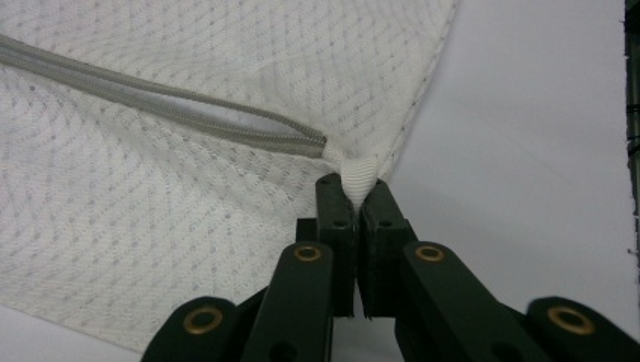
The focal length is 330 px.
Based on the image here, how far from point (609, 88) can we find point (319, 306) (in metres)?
0.174

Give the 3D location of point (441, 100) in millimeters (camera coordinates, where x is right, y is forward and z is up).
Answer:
(53, 142, 35)

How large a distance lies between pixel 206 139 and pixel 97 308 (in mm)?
67

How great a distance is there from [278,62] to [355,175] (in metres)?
0.082

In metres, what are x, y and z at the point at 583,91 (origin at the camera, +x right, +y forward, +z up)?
(0.119, 0.147, 0.041)

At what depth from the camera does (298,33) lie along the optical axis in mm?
154

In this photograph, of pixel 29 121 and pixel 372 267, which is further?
pixel 29 121

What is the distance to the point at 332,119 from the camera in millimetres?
138

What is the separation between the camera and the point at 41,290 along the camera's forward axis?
4.22 inches

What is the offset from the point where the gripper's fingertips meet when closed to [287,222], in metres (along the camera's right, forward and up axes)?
(-0.018, -0.013, -0.006)

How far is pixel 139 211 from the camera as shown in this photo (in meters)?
0.100

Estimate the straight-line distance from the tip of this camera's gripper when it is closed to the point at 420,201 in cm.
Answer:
3.2

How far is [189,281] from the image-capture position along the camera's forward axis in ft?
0.333

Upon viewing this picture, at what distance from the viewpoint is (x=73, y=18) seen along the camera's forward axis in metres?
0.153

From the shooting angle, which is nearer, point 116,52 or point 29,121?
point 29,121

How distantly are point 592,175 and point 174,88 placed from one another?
176mm

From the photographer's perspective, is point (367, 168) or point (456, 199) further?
point (456, 199)

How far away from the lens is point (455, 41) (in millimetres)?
155

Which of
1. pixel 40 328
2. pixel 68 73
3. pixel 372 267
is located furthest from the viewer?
pixel 68 73

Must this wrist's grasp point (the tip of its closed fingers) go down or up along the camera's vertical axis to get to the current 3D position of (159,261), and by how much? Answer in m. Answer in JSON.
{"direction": "down", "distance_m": 0.021}

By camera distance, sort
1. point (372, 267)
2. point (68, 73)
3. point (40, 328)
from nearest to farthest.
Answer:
1. point (372, 267)
2. point (40, 328)
3. point (68, 73)

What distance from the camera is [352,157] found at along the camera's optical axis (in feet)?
0.390

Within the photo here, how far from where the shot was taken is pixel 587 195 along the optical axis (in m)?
0.128

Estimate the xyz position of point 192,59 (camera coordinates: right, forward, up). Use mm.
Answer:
(-57, 148, 55)

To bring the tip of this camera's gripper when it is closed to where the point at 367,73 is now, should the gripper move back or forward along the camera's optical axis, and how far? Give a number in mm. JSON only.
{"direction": "forward", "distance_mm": 35}

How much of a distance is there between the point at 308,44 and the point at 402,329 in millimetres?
127

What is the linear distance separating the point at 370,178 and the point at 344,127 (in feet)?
0.169
